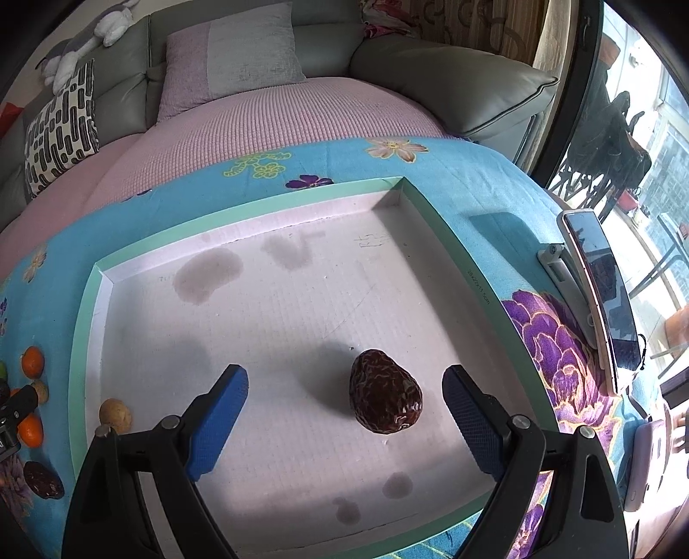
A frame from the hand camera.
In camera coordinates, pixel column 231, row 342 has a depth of 15.6cm.
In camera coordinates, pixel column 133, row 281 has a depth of 18.0cm.
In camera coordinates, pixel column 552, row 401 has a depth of 12.8cm.
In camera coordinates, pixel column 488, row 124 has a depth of 34.3cm.
